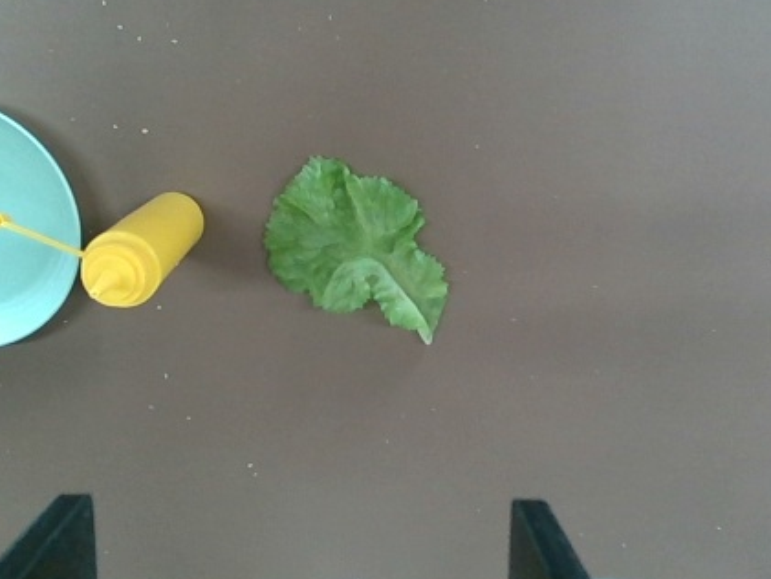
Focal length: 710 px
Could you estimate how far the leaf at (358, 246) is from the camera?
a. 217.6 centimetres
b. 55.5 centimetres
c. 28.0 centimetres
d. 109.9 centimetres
b.
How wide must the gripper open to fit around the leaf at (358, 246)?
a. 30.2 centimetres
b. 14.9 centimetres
b.
